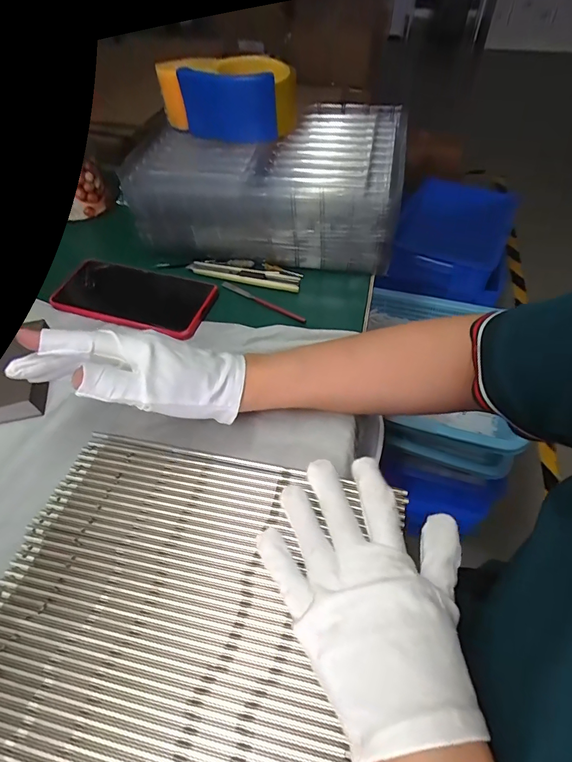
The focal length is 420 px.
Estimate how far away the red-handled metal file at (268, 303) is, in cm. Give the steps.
Endpoints: (222, 282), (306, 323)
True size ≈ 9.8 cm
Size in pixels = √((306 - 222)² + (323 - 282)²) = 93 px
Depth = focal length · true size / size in pixels = 420 · 9.8 / 93 = 44.3 cm
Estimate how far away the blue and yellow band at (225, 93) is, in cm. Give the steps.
Endpoints: (162, 97), (296, 97)
True size ≈ 14.2 cm
Size in pixels = 296 - 162 = 134 px
Depth = focal length · true size / size in pixels = 420 · 14.2 / 134 = 44.5 cm
